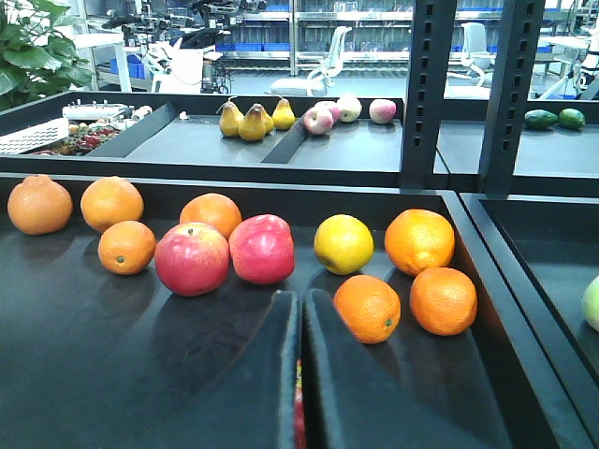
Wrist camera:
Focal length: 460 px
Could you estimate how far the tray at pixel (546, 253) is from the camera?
71.6 cm.
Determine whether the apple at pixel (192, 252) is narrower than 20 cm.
Yes.
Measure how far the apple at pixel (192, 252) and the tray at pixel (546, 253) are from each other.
52.8 cm.
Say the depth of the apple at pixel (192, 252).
56.9 cm.
